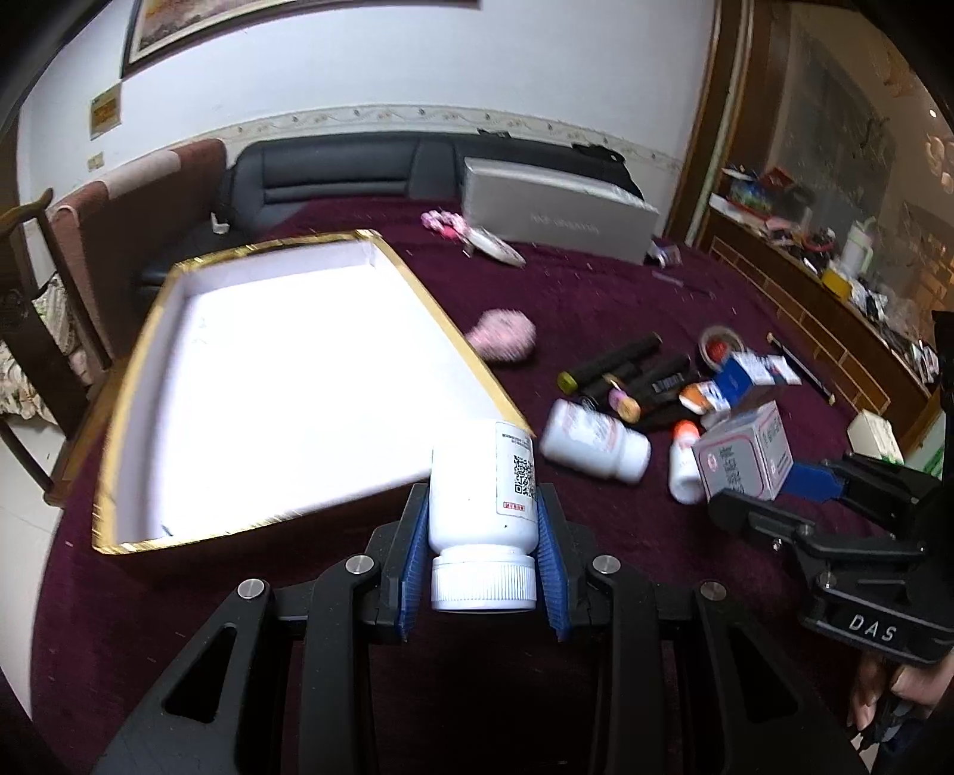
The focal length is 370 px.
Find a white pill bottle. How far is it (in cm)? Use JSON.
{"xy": [482, 526], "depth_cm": 9.1}
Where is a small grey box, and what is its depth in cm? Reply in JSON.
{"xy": [522, 202], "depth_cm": 44.5}
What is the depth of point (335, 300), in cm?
31.8
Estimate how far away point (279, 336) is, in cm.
26.5
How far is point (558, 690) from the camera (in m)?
0.124
